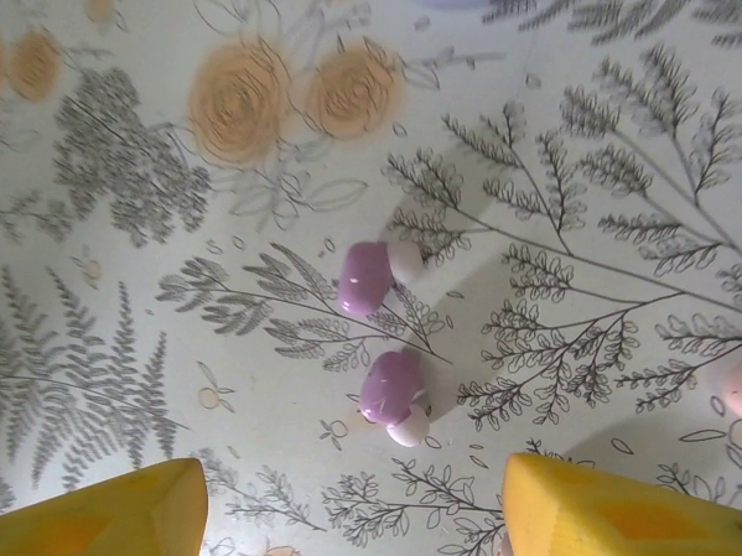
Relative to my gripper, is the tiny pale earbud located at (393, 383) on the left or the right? right
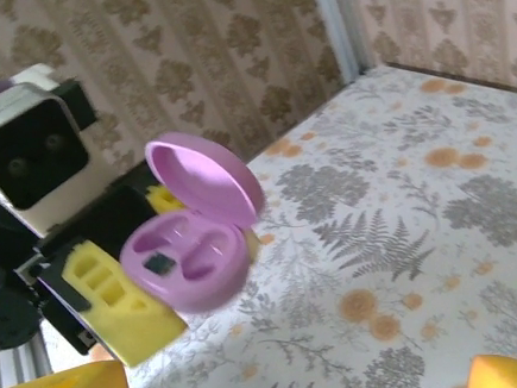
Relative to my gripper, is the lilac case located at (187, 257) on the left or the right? left
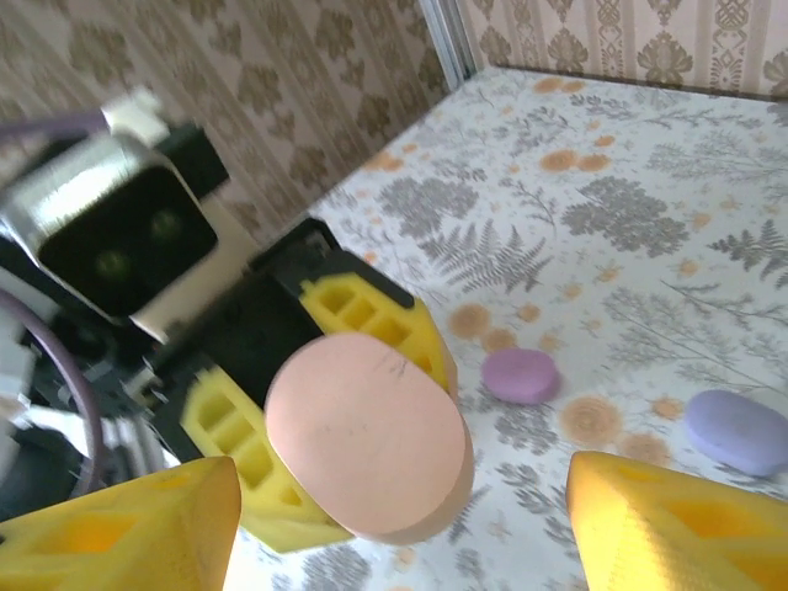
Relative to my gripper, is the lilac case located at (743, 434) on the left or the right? right
